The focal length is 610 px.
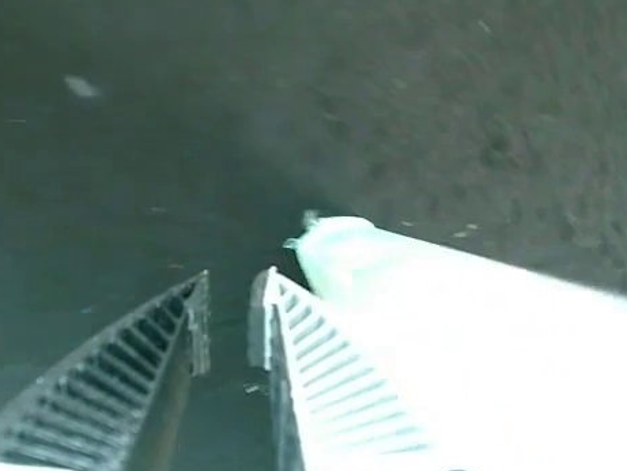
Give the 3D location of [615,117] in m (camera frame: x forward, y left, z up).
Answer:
(0.215, -0.101, 0.040)

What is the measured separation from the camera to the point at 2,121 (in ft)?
0.649

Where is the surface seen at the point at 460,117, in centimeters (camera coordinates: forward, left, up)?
(20.9, -4.9, 4.0)

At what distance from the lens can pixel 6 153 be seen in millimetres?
200

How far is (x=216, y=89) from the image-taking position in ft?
0.661

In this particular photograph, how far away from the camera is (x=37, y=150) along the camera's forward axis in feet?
0.659

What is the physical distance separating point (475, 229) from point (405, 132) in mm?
42

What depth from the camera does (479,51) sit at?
20.5 centimetres

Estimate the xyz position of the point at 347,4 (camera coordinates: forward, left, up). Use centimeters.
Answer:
(19.9, -1.1, 7.6)

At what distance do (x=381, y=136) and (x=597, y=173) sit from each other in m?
0.076

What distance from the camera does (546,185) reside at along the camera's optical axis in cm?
21.8

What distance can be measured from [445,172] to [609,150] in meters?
0.056

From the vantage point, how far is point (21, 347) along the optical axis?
0.701ft

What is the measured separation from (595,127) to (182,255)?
147 mm

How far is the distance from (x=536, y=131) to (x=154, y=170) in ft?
0.427

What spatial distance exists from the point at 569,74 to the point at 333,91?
0.078 metres

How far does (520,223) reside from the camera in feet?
0.721

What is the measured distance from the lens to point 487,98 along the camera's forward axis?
208 millimetres
